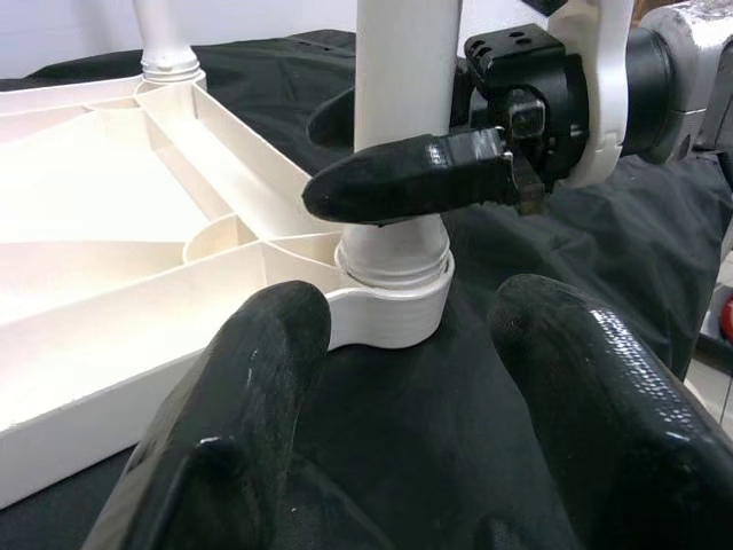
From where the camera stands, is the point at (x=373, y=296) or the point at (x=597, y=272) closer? the point at (x=373, y=296)
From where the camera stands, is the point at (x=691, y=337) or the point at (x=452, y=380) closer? the point at (x=452, y=380)
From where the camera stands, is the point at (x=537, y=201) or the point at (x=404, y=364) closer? the point at (x=537, y=201)
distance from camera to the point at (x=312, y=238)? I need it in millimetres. about 204 mm
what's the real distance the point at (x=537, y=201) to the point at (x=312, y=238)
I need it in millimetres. about 99 mm
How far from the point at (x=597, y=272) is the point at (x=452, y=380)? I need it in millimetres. about 118 mm
